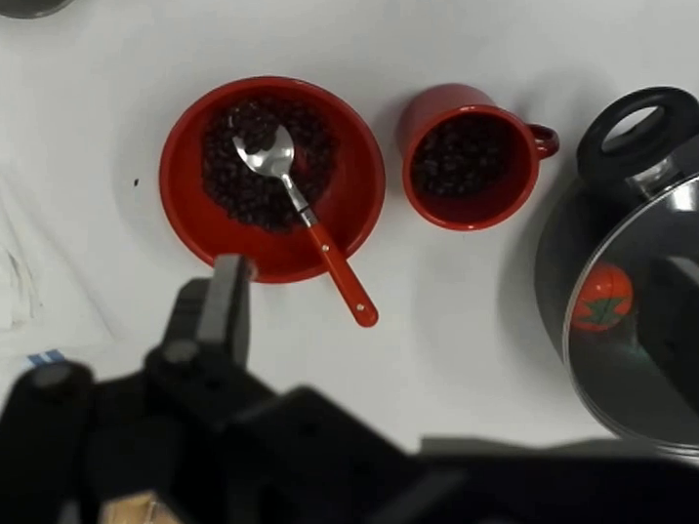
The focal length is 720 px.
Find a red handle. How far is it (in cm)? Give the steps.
Position in the image: (340, 269)
Edge pixels: (314, 225), (372, 326)
Apparent span = sqrt((372 - 314)^2 + (326 - 225)^2) = 116 px
Actual span: about 8.5 cm
Distance = focal length * actual span / apparent span = 720 * 8.5 / 116 = 52.8 cm
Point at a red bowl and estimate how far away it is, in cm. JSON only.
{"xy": [355, 226], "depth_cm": 53.6}
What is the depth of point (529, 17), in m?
0.517
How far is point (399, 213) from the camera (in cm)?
57.9
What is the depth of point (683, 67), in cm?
53.1
